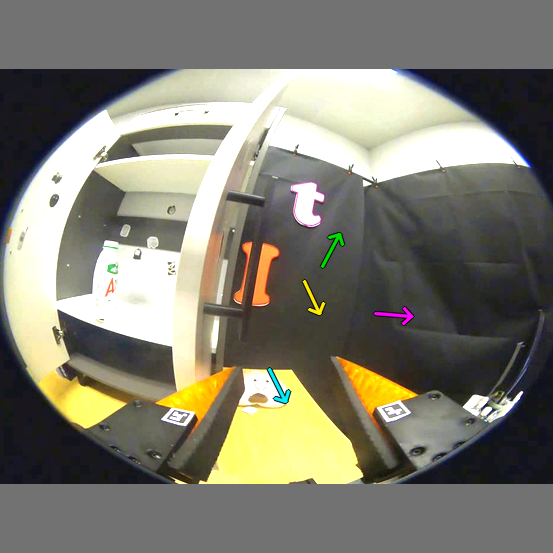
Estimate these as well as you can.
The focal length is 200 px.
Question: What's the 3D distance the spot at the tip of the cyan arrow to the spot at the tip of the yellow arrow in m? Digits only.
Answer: 0.528

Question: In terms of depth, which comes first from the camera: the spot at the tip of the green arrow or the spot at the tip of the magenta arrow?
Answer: spot at the tip of the magenta arrow

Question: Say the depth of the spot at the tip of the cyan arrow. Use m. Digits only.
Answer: 0.565

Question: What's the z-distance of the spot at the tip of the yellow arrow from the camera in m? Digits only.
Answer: 0.946

